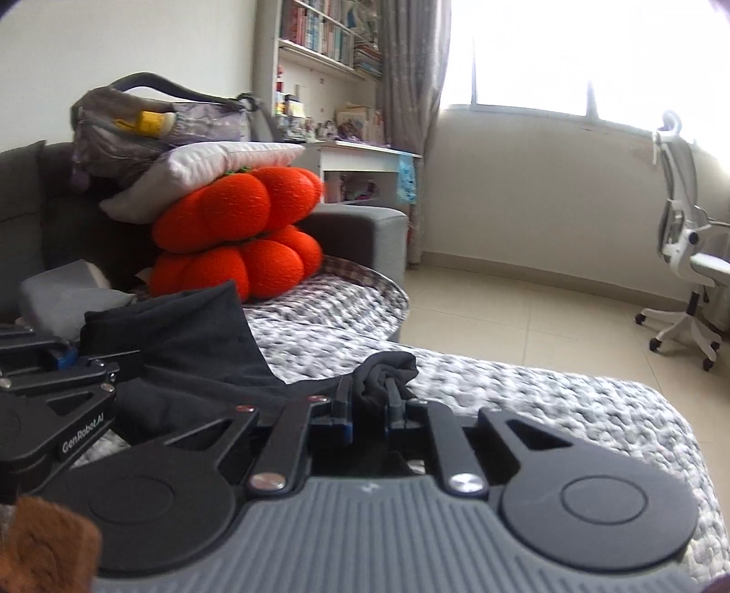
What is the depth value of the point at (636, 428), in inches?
Around 10.1 inches

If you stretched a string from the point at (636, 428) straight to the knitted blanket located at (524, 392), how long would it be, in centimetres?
Around 14.3 centimetres

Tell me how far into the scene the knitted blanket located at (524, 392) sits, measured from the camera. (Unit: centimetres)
Around 34.1 centimetres

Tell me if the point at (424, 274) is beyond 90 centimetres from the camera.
Yep

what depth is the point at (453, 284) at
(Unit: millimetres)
Around 1986 millimetres

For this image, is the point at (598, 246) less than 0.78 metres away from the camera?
Nope

